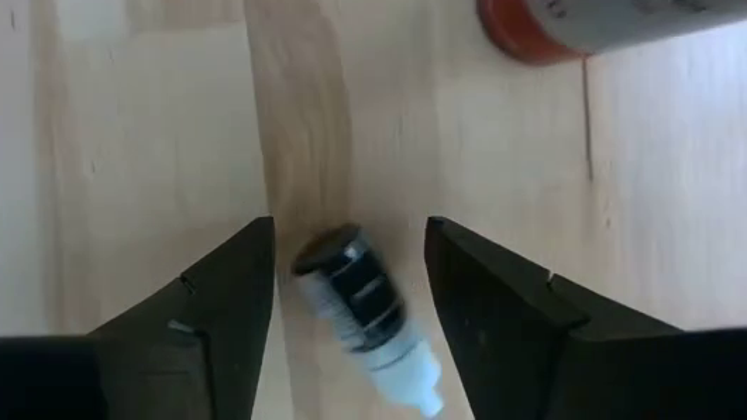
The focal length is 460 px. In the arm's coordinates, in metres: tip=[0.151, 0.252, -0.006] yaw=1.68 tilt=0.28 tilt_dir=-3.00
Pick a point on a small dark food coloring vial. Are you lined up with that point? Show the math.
Small dark food coloring vial: at (344, 281)
Where the gripper would land: (360, 240)
Error right in the image ~ -0.004 m
Error up in the image ~ -0.008 m
Image right, in the arm's axes = (cos(yaw), sin(yaw)) = (cos(1.68), sin(1.68)) = (-0.109, 0.994)
Image up, in the arm's axes = (-sin(yaw), cos(yaw)) = (-0.994, -0.109)
Move = error right * image right + error up * image up = -0.004 * (-0.109, 0.994) + (-0.008) * (-0.994, -0.109) = (0.008, -0.003) m
Target = tip + move = (0.151, 0.252) + (0.008, -0.003) = (0.159, 0.249) m
Length of the move = sqrt(0.008**2 + (-0.003)**2) = 0.009 m
Lined up (within 0.02 m)? 0.009 < 0.02, so yes
